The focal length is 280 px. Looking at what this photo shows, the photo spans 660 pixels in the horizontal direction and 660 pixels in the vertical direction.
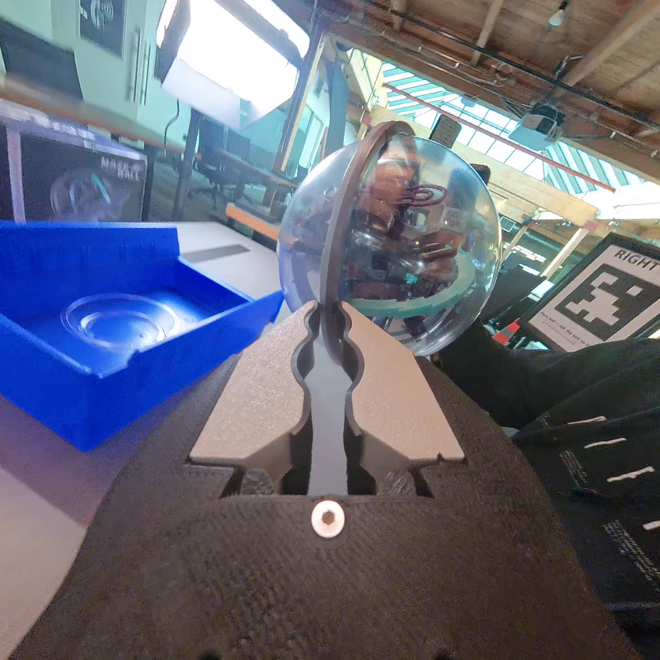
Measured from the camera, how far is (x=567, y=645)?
0.038 metres

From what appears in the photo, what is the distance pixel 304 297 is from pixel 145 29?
6.068m

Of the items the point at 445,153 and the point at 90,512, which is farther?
the point at 90,512

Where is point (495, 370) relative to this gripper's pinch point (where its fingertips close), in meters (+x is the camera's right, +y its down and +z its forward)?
(0.283, 0.083, 0.320)

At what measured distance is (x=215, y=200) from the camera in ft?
13.093

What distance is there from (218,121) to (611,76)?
5379 millimetres

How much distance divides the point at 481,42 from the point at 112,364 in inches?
212.45

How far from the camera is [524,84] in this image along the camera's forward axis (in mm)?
4016

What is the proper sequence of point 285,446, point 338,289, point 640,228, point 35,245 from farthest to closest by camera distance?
1. point 640,228
2. point 35,245
3. point 338,289
4. point 285,446

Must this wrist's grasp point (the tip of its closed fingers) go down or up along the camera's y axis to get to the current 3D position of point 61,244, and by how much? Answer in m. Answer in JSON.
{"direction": "up", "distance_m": 0.080}

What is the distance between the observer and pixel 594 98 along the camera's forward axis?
333.0 centimetres

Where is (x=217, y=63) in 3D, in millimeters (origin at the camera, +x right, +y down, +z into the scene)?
(-227, -537, 557)

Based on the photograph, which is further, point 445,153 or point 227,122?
point 227,122

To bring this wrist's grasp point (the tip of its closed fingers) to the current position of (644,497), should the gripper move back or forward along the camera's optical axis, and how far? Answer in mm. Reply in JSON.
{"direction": "forward", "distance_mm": 72}

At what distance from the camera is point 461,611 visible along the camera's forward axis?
0.040 m

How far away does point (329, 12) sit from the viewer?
420.3 centimetres

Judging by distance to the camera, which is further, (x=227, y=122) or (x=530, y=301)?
(x=530, y=301)

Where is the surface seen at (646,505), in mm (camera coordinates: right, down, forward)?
(252, 140, 221)

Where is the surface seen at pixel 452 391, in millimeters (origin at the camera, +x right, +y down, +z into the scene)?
(36, 18, 82)

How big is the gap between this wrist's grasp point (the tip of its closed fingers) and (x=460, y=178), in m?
0.103

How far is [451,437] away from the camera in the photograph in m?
0.069

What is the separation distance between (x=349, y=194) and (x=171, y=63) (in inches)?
25.70

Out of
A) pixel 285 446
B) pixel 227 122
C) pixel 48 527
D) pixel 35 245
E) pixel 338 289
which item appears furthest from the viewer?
pixel 227 122

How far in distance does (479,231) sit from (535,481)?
0.143 metres

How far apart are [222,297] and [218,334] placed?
17.0 centimetres

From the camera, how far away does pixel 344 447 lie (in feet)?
1.101

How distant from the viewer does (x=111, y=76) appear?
12.324 feet
